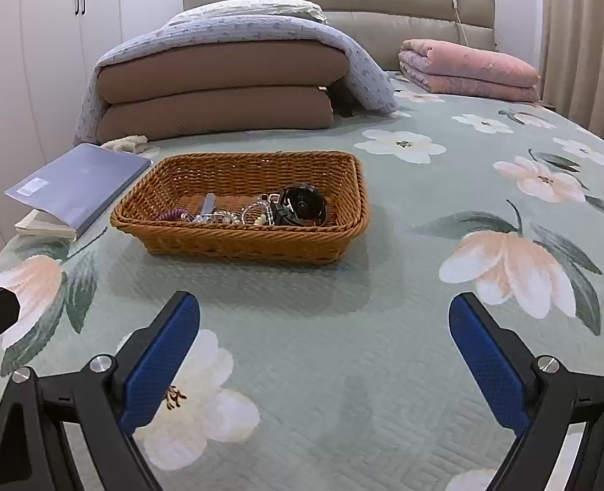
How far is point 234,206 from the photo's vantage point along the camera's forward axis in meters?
0.433

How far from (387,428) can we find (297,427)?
64 mm

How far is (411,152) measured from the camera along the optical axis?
23.90 inches

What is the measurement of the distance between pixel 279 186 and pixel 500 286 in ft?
1.029

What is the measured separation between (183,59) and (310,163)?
46.4 cm

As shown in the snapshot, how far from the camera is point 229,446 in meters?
0.197

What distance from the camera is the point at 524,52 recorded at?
5.299 feet

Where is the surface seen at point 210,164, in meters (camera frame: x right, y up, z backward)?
(-0.137, 0.117, -0.454)

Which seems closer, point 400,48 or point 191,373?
point 191,373

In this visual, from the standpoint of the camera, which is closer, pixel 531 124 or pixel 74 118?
pixel 531 124

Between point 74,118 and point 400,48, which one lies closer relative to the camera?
point 74,118

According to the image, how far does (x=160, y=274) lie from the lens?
0.342 m

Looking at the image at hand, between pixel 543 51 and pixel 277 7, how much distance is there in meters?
1.902

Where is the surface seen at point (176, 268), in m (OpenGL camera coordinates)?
(-0.142, -0.029, -0.350)

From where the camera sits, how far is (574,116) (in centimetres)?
135.0

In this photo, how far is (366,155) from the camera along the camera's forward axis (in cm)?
59.7

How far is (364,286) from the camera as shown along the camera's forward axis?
0.322 meters

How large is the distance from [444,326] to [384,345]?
6.0 centimetres

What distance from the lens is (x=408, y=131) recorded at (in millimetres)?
719

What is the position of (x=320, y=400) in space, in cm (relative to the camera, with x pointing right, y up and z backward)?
(1.3, -11.9, -22.7)

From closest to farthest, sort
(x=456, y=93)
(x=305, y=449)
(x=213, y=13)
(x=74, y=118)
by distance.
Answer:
(x=305, y=449) < (x=213, y=13) < (x=456, y=93) < (x=74, y=118)

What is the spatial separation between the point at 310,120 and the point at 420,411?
0.667 metres

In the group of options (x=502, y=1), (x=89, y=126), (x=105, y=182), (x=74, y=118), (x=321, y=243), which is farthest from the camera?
(x=502, y=1)
